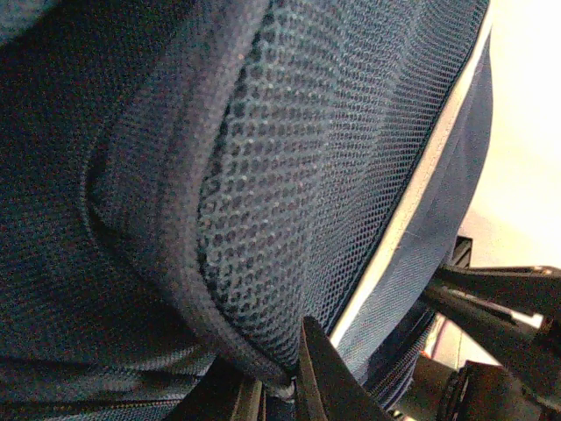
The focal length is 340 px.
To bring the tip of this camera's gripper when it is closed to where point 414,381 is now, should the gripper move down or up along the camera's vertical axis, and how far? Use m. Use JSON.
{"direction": "down", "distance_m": 0.134}

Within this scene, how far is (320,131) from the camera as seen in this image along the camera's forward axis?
0.082 metres

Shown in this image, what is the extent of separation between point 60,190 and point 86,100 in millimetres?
23

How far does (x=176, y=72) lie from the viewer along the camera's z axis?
67 mm

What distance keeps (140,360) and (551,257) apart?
62.7 centimetres

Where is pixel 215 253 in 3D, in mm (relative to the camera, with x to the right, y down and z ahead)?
(-12, 8, 68)

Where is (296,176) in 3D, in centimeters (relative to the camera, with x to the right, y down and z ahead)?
(0.4, -0.8, 7.8)

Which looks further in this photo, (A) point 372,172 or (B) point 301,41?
(A) point 372,172

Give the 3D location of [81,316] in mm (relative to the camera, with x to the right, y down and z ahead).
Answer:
(-51, 27, 88)

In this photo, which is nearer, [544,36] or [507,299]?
[507,299]

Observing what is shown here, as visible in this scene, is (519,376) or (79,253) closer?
(79,253)

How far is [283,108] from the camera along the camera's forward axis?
0.232 feet

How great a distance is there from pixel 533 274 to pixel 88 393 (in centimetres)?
17.7

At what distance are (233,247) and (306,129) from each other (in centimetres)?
3.1

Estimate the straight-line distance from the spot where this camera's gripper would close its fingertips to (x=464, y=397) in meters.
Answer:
0.304

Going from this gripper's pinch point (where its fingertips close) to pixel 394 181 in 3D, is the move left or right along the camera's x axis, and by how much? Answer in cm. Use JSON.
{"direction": "right", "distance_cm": 4.7}

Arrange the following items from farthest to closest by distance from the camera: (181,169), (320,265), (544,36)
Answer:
(544,36) > (320,265) > (181,169)

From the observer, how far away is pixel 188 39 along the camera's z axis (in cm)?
6.6

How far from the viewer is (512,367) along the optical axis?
0.146 meters

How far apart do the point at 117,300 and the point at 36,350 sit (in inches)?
0.88

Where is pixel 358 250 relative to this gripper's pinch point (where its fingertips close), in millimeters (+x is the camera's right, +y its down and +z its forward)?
(30, -20, 34)

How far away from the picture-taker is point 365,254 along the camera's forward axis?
13.1 centimetres

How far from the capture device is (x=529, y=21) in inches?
18.04

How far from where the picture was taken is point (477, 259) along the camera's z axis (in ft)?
1.951

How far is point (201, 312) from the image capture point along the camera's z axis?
6.8cm

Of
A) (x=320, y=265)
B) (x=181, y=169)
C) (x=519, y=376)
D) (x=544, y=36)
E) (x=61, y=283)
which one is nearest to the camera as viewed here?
(x=181, y=169)
